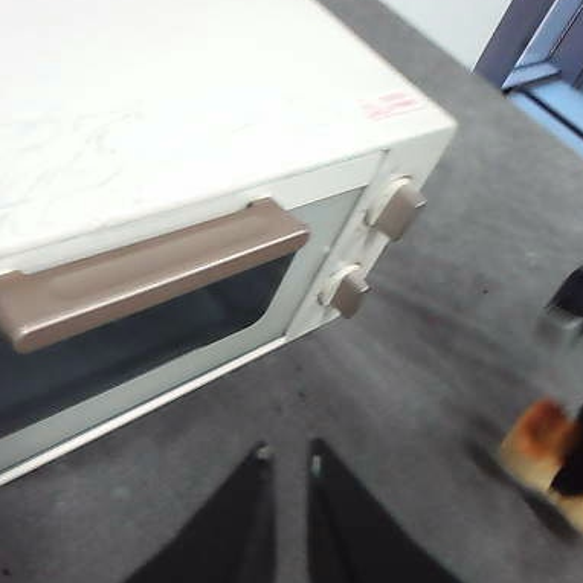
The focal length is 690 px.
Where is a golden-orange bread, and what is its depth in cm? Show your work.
Position in the image: (533, 450)
Endpoints: (517, 480), (558, 406)
Apparent size = sqrt((558 - 517)^2 + (480 - 406)^2) = 85 px
Real size: about 5.8 cm
Depth = focal length * real size / apparent size = 690 * 5.8 / 85 = 47.1 cm
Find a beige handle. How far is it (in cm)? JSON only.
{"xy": [41, 309], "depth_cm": 22.4}
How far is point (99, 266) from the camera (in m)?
0.247
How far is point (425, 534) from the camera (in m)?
0.092
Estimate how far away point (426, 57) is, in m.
0.985
